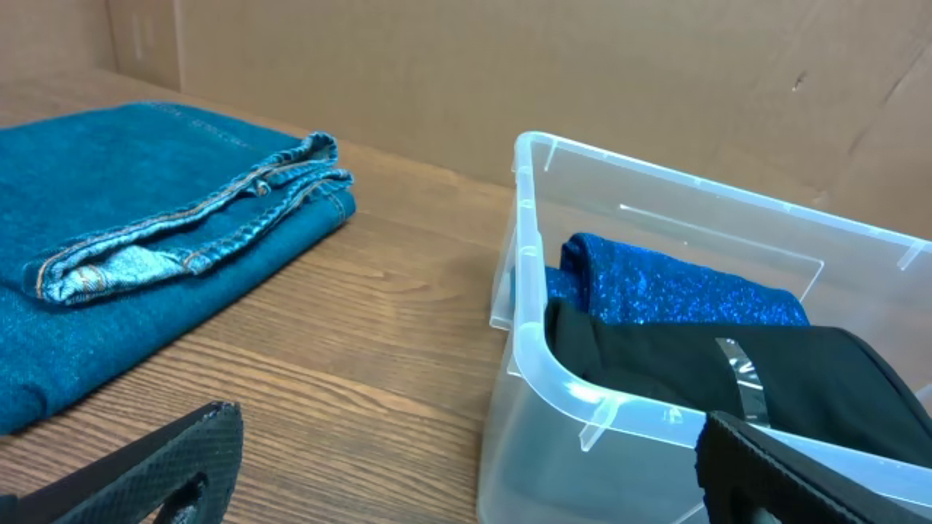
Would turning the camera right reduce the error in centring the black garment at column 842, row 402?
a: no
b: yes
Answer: b
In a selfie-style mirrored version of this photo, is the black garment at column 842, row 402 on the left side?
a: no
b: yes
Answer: b
